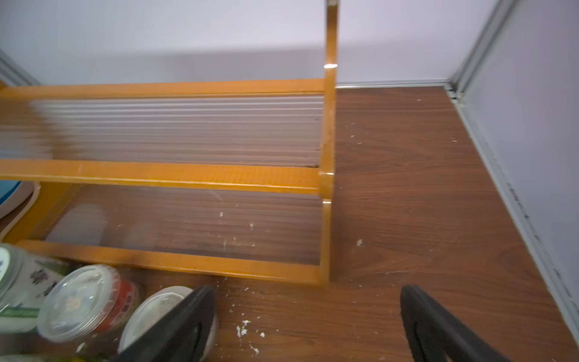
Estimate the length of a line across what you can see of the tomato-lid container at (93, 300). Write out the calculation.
Actual size ≈ 7.2 cm
Opposite edges: (77, 269), (94, 332)
Apparent size = sqrt((94 - 77)^2 + (332 - 269)^2) = 65 px
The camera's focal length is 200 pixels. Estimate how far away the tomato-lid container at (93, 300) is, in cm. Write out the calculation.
Distance from the camera = focal length * actual size / apparent size = 200 * 7.2 / 65 = 22.2 cm
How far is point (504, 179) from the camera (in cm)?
35.9
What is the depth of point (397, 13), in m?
0.406
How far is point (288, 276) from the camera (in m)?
0.283
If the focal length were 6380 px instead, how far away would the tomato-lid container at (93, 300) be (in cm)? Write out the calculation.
Distance from the camera = focal length * actual size / apparent size = 6380 * 7.2 / 65 = 706.7 cm
